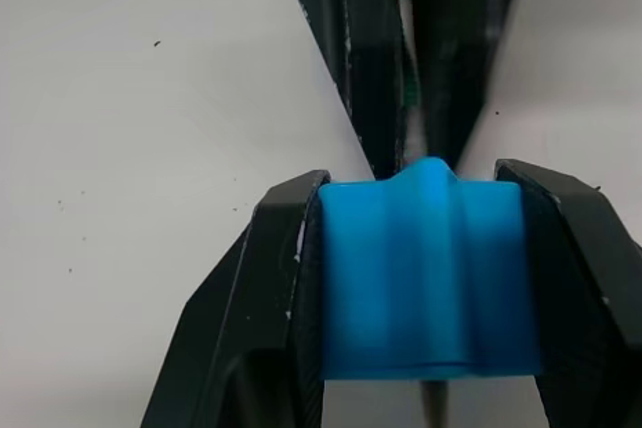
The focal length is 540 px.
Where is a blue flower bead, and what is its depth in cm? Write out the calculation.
Position in the image: (421, 279)
Edges: (429, 158), (431, 380)
Apparent span = √((431 - 429)² + (380 - 158)²) = 222 px
Actual span ≈ 3.0 cm
Depth = focal length × actual span / apparent span = 540 × 3.0 / 222 = 7.3 cm
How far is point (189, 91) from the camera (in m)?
0.112
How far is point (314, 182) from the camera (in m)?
0.086
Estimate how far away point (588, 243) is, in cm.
6.6
